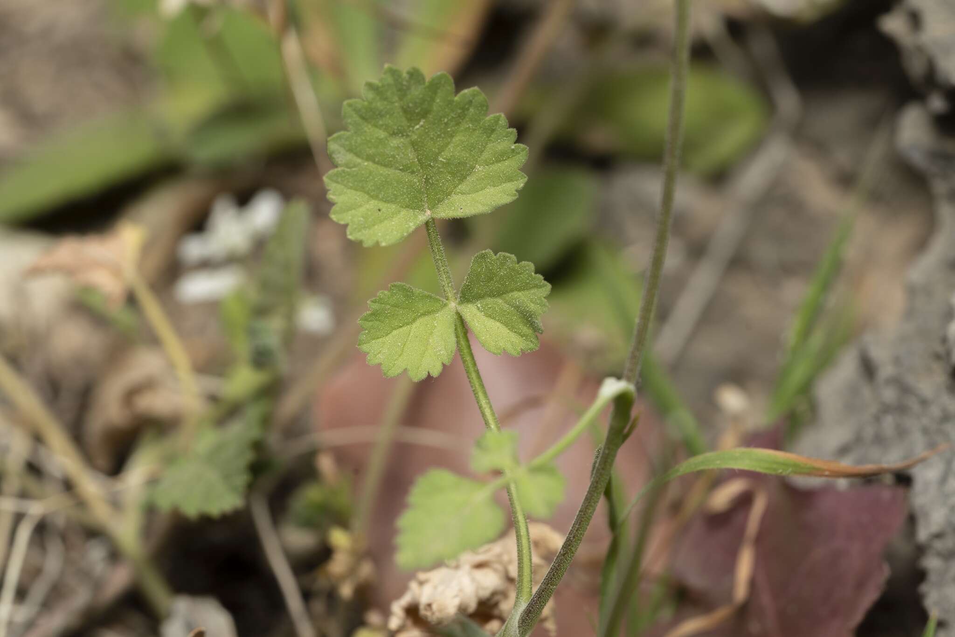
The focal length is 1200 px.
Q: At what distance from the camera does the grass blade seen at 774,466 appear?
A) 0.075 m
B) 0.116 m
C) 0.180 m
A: B) 0.116 m
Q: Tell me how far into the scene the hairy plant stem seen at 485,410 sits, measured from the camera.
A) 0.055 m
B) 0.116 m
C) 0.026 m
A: B) 0.116 m
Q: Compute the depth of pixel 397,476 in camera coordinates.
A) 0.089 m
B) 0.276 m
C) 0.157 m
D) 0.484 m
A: C) 0.157 m
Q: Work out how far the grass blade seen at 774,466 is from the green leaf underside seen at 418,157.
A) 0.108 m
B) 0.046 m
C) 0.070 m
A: B) 0.046 m
